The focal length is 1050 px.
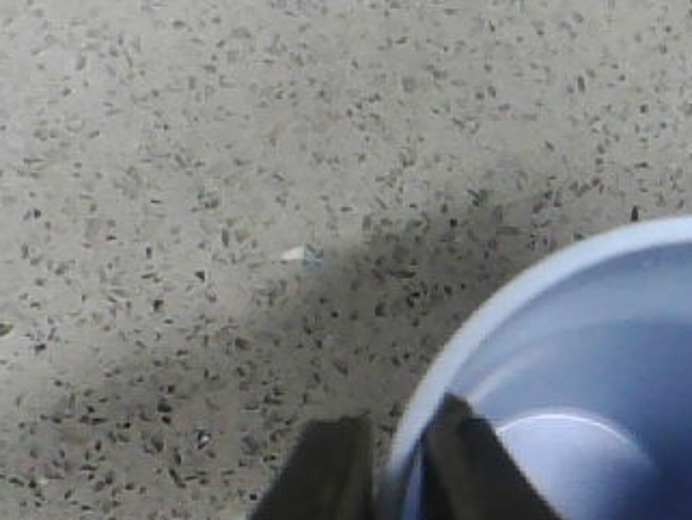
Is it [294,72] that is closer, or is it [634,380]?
[634,380]

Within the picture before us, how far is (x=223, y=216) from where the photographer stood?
224 mm

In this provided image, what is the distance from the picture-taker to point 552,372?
181mm

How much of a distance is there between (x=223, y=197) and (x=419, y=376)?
0.183ft

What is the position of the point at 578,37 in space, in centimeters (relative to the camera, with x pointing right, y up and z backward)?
(5.2, 4.9, -23.3)

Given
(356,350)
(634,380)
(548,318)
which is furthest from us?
(356,350)

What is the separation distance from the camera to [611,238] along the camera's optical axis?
0.422 ft

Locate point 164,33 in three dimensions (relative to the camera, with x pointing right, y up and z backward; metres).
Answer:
(-0.039, 0.049, -0.232)

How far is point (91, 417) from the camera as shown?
215mm

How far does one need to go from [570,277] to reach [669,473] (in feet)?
0.24

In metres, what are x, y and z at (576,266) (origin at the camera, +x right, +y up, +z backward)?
(0.028, -0.001, -0.128)

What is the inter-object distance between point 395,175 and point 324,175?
0.050 ft

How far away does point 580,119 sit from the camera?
0.23m

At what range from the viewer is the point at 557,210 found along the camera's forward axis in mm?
224

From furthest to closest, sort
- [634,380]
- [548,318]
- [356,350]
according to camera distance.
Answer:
[356,350] > [634,380] > [548,318]

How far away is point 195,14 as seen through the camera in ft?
0.77

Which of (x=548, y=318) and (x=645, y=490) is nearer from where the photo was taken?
(x=548, y=318)

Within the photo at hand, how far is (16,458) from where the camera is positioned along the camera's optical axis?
0.21 m

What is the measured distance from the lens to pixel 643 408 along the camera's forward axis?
0.18 meters

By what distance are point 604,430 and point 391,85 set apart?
0.285 feet

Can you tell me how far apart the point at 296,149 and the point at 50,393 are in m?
0.07

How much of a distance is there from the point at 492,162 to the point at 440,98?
0.02 m

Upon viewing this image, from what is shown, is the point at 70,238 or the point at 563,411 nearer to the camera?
the point at 563,411
